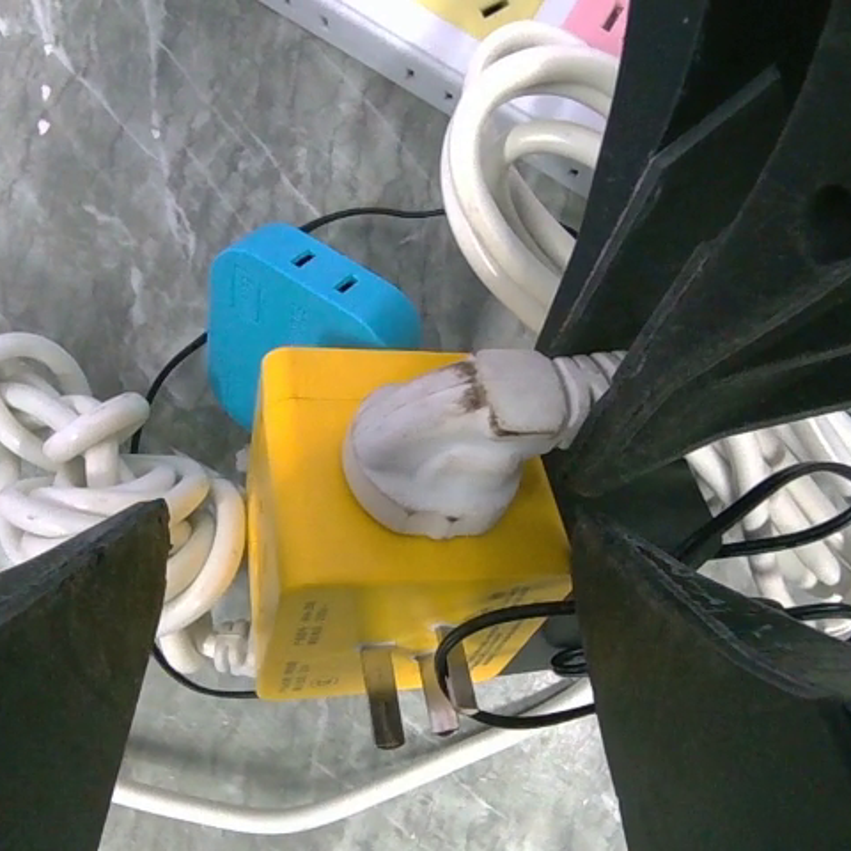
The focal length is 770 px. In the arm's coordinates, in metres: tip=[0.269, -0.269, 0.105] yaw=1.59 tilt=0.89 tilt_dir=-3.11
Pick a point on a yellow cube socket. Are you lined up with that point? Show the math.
Yellow cube socket: pixel (357, 585)
Going straight down, the gripper lands at: (369, 519)
Error right in the image: about -0.001 m
Error up in the image: about -0.011 m
Image right, in the arm's axes = (cos(yaw), sin(yaw)) = (cos(1.59), sin(1.59)) = (-0.019, 1.000)
Image up, in the arm's axes = (-sin(yaw), cos(yaw)) = (-1.000, -0.019)
Move = error right * image right + error up * image up = -0.001 * (-0.019, 1.000) + (-0.011) * (-1.000, -0.019) = (0.011, -0.001) m
New position = tip + move = (0.269, -0.269) + (0.011, -0.001) = (0.280, -0.270) m
Distance to move = sqrt(0.011^2 + (-0.001)^2) = 0.011 m
Lined up (within 0.02 m)? 0.011 < 0.02, so yes
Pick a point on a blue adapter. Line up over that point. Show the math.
Blue adapter: pixel (295, 296)
Going straight down, the gripper lands at: (369, 519)
Error right in the image: about -0.020 m
Error up in the image: about 0.049 m
Image right, in the arm's axes = (cos(yaw), sin(yaw)) = (cos(1.59), sin(1.59)) = (-0.019, 1.000)
Image up, in the arm's axes = (-sin(yaw), cos(yaw)) = (-1.000, -0.019)
Move = error right * image right + error up * image up = -0.020 * (-0.019, 1.000) + 0.049 * (-1.000, -0.019) = (-0.049, -0.021) m
New position = tip + move = (0.269, -0.269) + (-0.049, -0.021) = (0.220, -0.290) m
Distance to move = sqrt((-0.049)^2 + (-0.021)^2) = 0.053 m
Lined up before moving (within 0.02 m)? 0.053 >= 0.02, so no
